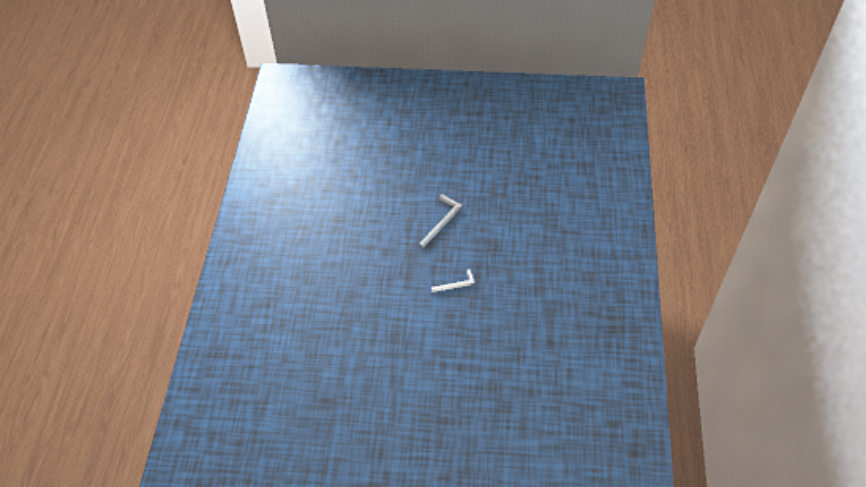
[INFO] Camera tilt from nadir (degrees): 38 deg
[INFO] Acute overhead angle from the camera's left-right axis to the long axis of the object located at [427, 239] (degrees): 53 deg
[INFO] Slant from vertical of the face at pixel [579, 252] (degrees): 90 deg
